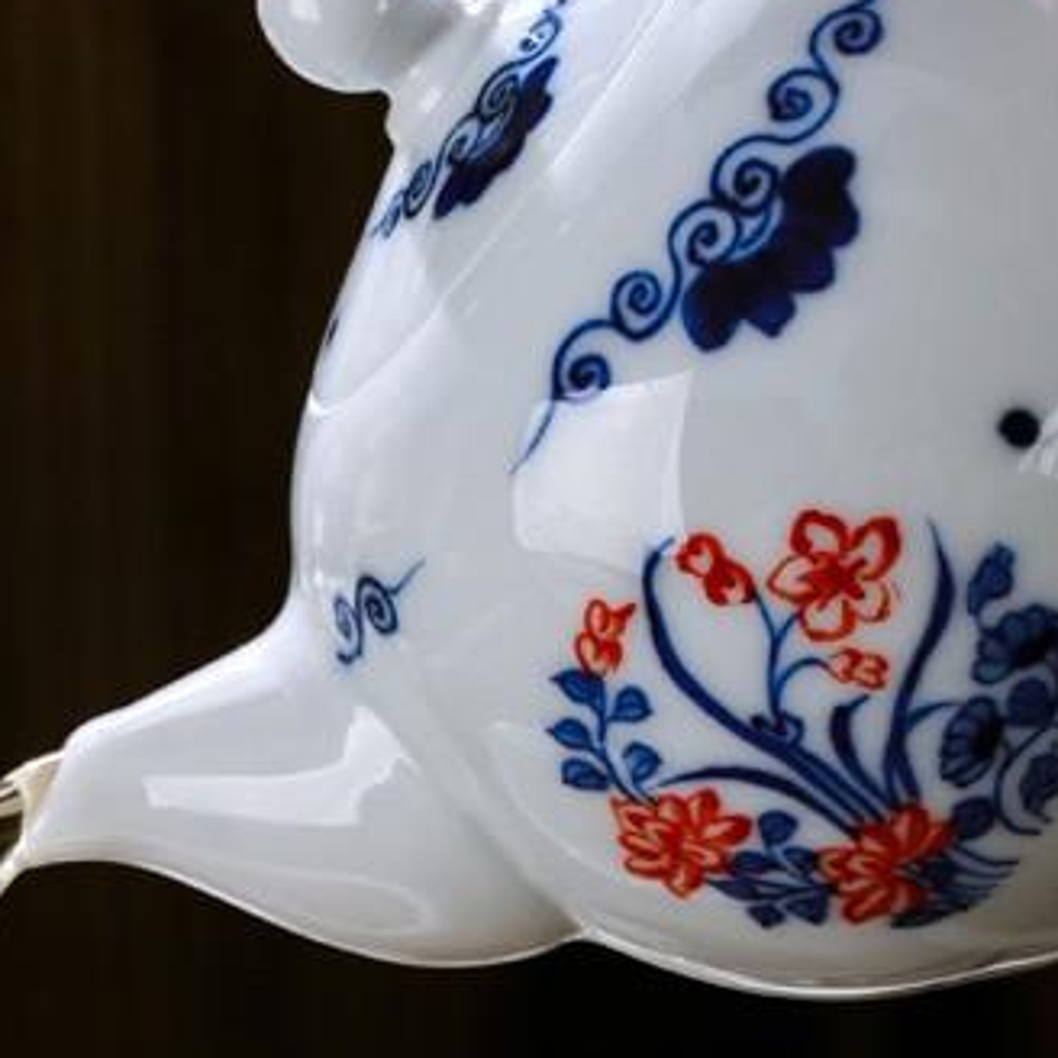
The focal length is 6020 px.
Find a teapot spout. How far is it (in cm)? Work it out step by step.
Pixel: (295, 808)
Opposite edges: (82, 730), (566, 924)
Size in pixels = √((566 − 82)² + (924 − 730)²) = 521 px
Actual size ≈ 4.0 cm
Depth = focal length × actual size ÷ size in pixels = 6020 × 4.0 ÷ 521 = 46.2 cm
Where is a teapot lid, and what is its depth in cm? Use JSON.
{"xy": [466, 75], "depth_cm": 45.2}
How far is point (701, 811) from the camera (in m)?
0.443
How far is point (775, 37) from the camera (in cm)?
43.4
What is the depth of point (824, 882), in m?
0.447
